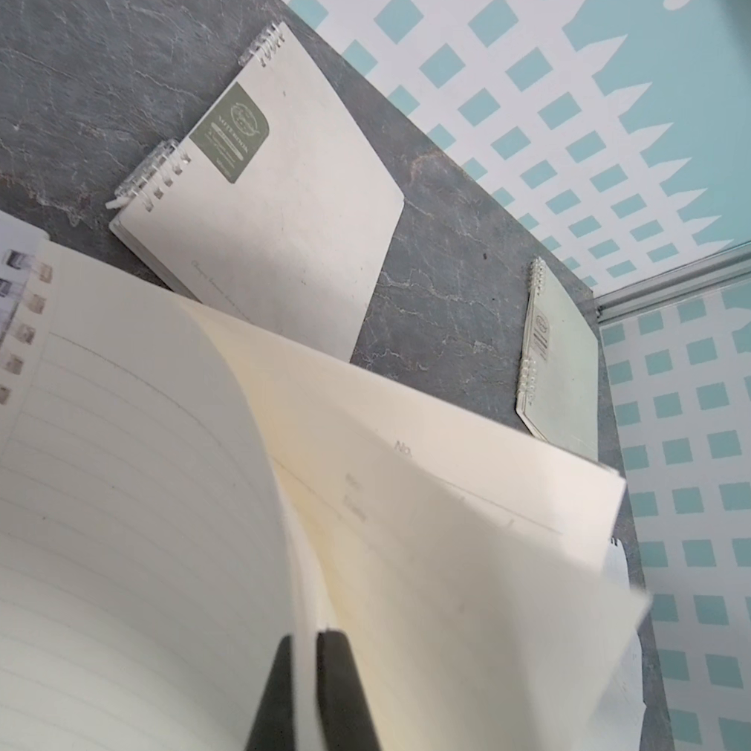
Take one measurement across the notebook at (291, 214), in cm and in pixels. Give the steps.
Real size ≈ 14.6 cm
Edges: (196, 126), (372, 290)
Size in pixels = √((372 - 196)² + (290 - 126)²) = 241 px
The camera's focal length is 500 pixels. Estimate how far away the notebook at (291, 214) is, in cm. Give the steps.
Distance = focal length · real size / size in pixels = 500 · 14.6 / 241 = 30.3 cm
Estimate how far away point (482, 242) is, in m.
0.497
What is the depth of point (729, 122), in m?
0.483
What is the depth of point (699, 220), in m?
0.602
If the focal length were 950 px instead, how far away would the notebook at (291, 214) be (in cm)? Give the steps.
Distance = focal length · real size / size in pixels = 950 · 14.6 / 241 = 57.6 cm
